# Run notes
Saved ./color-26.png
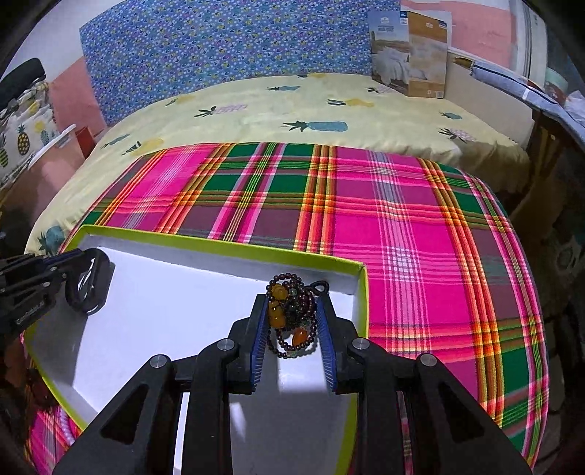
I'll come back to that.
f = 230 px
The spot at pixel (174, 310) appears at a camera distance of 13.8 centimetres.
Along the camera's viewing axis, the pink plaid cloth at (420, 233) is 17.3 centimetres out.
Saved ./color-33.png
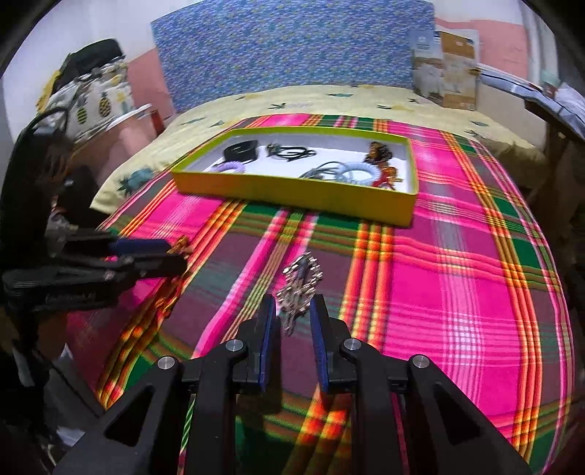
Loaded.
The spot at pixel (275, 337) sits 12.4 centimetres from the camera.
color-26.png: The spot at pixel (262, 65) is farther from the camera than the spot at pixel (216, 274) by 80.3 centimetres.
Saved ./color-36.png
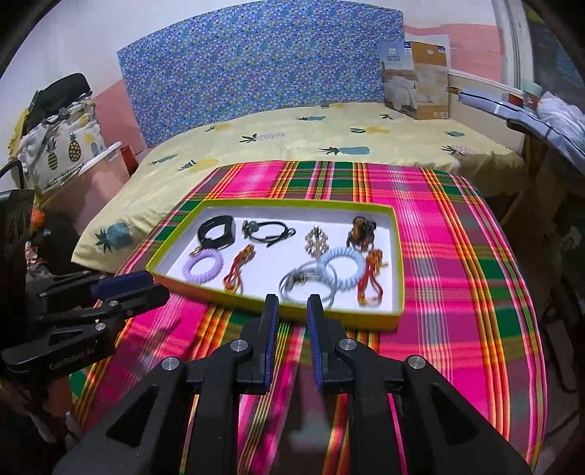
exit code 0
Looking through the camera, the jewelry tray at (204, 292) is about 20.7 centimetres away.
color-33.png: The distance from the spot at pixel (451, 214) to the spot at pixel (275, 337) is 19.6 centimetres.
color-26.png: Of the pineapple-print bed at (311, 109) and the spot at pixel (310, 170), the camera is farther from the pineapple-print bed at (311, 109).
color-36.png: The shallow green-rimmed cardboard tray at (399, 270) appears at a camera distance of 19.4 centimetres.
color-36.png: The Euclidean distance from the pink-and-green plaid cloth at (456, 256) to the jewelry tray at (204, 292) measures 29.2 centimetres.
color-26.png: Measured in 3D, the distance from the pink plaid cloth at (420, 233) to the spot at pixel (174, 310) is 20.6 centimetres.
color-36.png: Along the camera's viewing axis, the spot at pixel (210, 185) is 43.8 centimetres out.
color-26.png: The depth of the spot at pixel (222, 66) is 91.0 centimetres.
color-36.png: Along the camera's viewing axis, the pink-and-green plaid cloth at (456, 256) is 22.2 centimetres out.
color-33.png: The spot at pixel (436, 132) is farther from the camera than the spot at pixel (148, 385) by 29.1 centimetres.
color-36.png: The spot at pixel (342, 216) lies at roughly 28.4 centimetres from the camera.
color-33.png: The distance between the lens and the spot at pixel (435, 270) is 14.2 centimetres.
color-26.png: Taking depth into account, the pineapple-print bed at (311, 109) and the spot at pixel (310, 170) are 52.0 centimetres apart.
